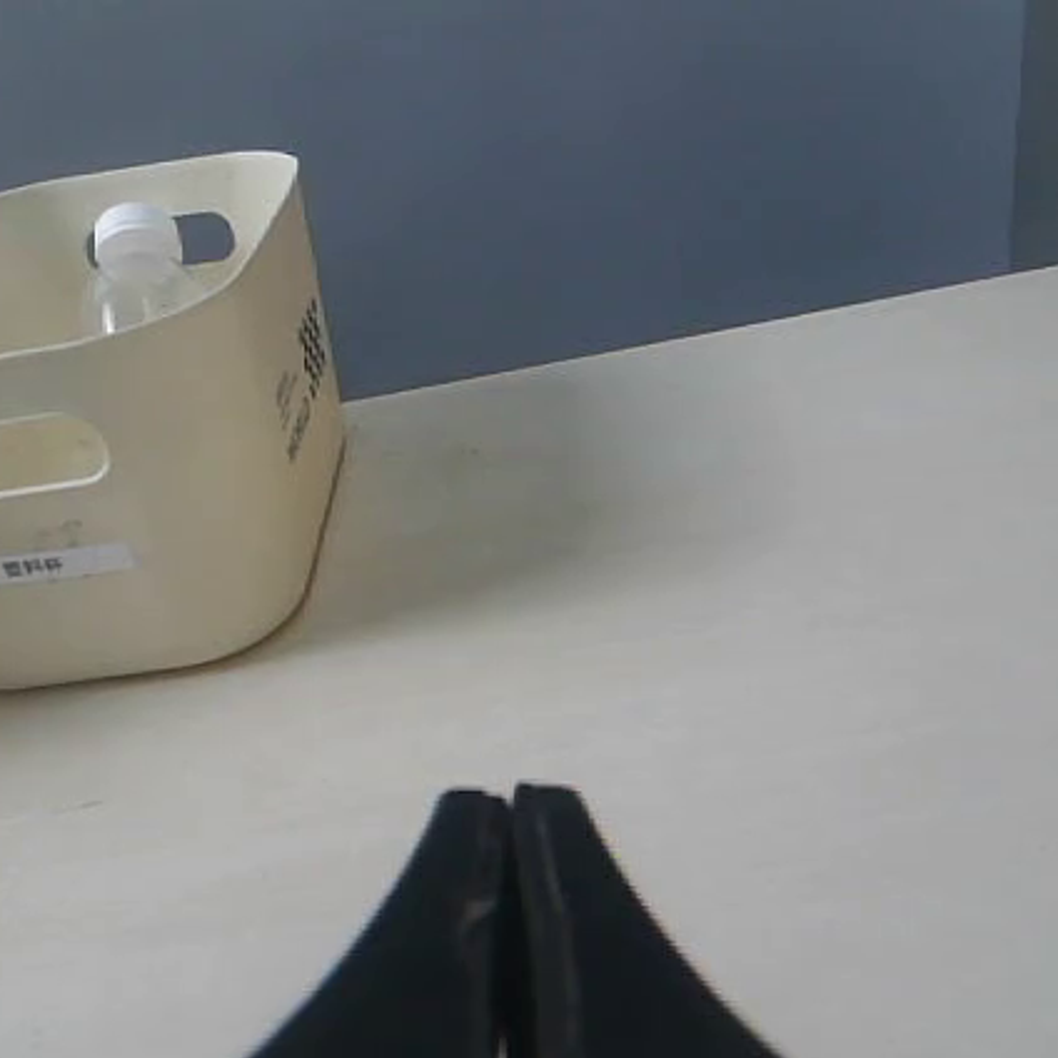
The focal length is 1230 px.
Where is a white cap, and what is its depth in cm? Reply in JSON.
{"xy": [131, 230], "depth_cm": 60.2}
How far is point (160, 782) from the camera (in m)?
0.43
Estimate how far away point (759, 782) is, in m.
0.39
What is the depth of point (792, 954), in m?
0.33
